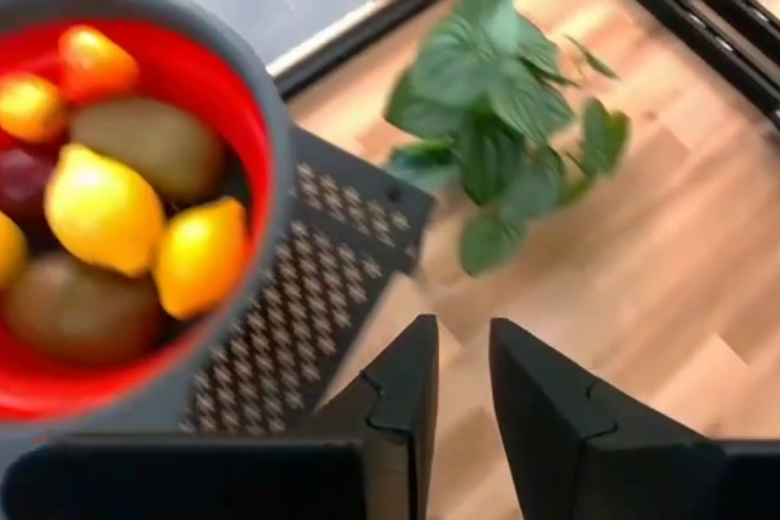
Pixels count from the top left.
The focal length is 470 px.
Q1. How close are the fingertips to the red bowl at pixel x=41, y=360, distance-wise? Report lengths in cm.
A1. 20.7 centimeters.

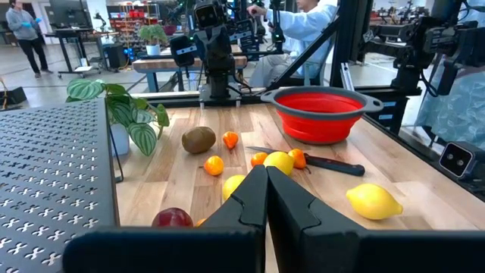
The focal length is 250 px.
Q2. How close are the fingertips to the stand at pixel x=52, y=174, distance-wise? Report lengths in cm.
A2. 14.9 centimeters.

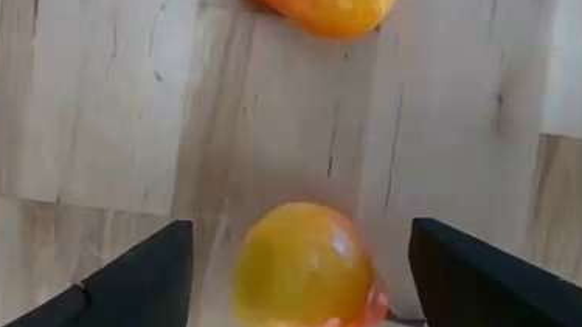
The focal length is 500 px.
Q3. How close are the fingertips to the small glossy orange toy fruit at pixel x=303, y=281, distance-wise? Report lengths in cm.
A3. 1.4 centimeters.

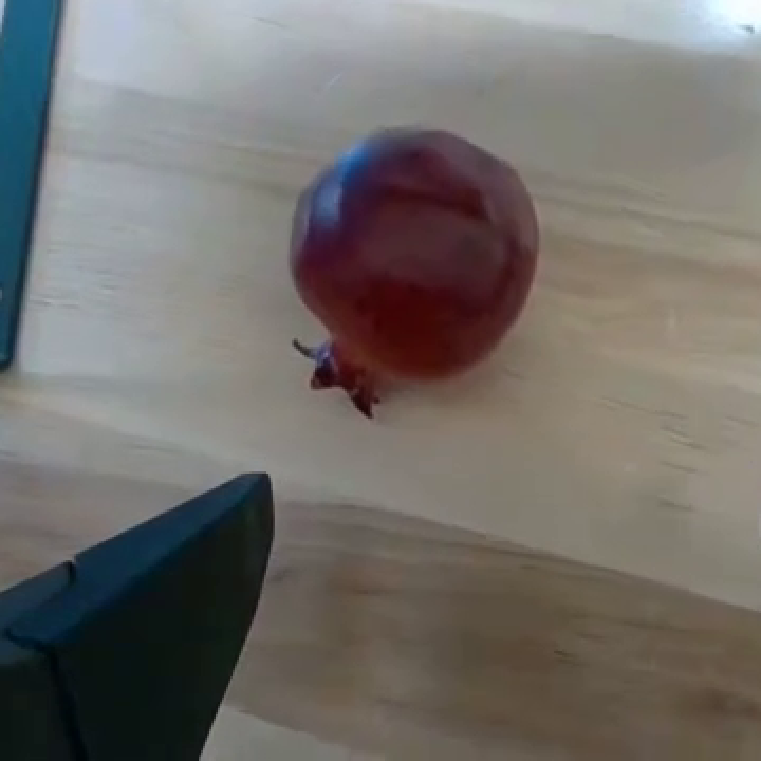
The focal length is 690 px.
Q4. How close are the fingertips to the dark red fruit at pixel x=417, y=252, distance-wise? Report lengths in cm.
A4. 4.6 centimeters.

